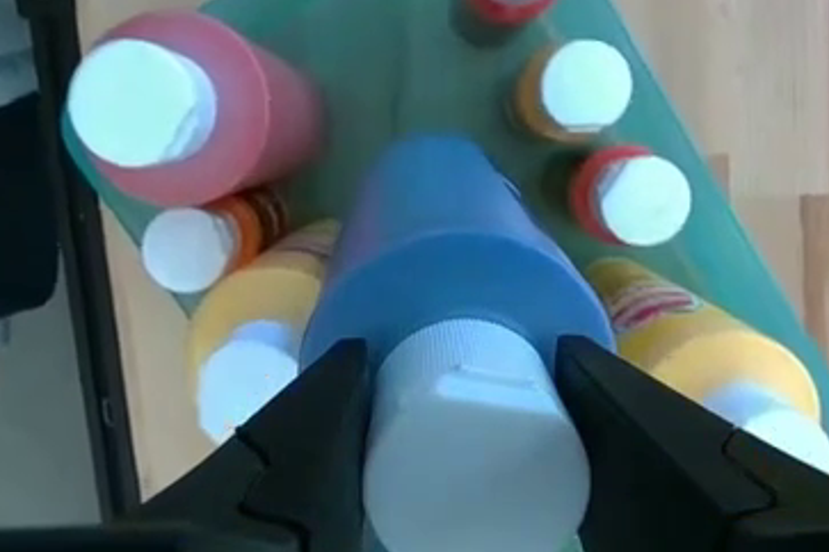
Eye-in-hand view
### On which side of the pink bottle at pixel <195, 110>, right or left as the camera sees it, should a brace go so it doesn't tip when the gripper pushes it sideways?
left

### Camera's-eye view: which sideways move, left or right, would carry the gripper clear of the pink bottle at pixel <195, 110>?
right

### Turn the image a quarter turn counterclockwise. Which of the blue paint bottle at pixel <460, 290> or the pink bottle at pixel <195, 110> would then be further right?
the blue paint bottle

